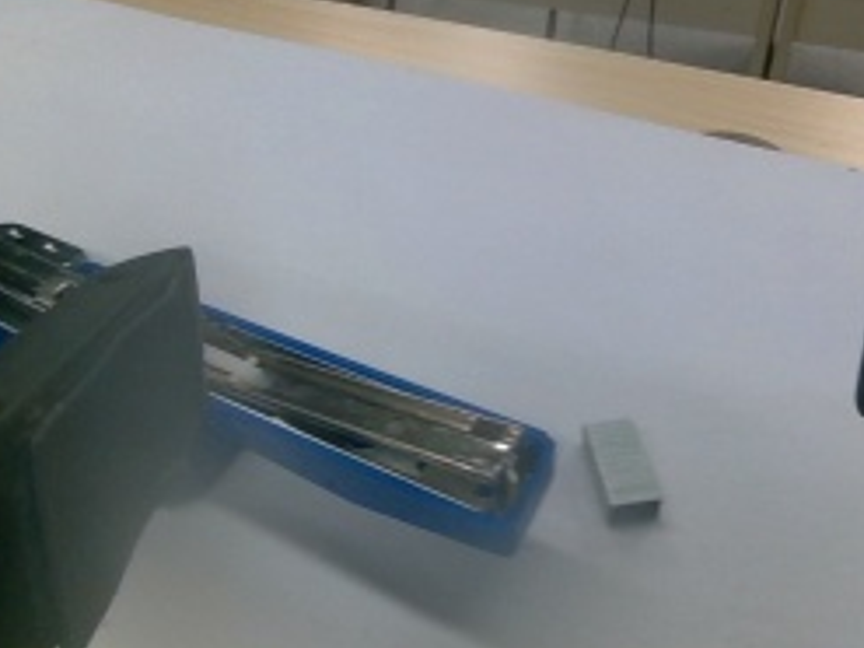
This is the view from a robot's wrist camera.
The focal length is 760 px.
Determine the distance from the blue stapler at (435, 464) to the small grey block at (620, 467). No need to be exact. 0.06 m
What distance separates the blue stapler at (435, 464) from the camera? No need to be exact. 0.15 m
